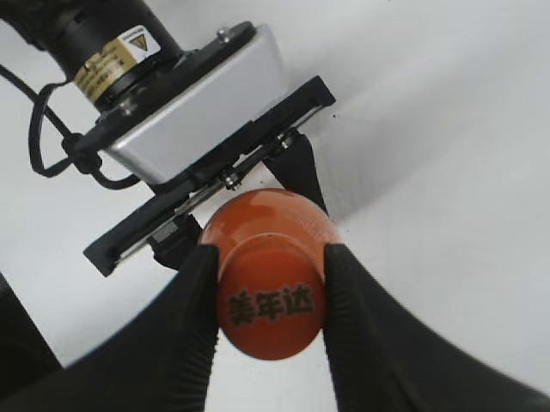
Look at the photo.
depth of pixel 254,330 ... 11.2 cm
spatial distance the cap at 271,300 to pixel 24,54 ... 35.2 cm
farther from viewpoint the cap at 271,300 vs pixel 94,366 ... the cap at 271,300
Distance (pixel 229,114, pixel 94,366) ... 11.1 cm
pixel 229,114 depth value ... 16.2 cm
